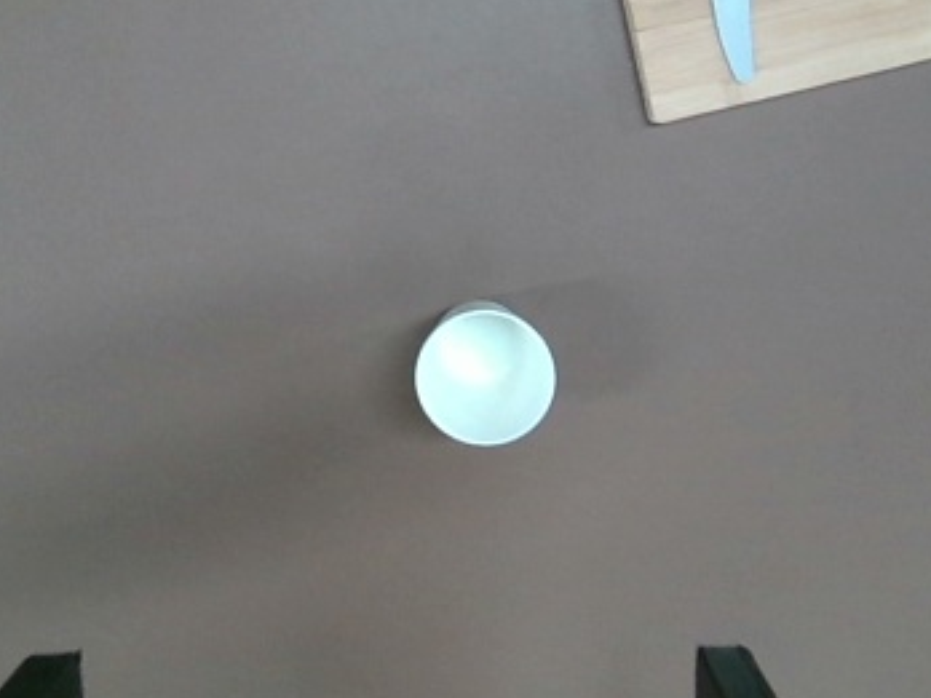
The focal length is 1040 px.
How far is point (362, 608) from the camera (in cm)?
68.3
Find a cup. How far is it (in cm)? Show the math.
Location: (485, 365)
Opposite edges: (428, 337), (542, 417)
Apparent size = √((542 − 428)² + (417 − 337)²) = 139 px
True size ≈ 7.7 cm
Distance = focal length × true size / apparent size = 1040 × 7.7 / 139 = 57.6 cm
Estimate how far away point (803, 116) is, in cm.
63.0
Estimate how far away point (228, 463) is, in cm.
66.2
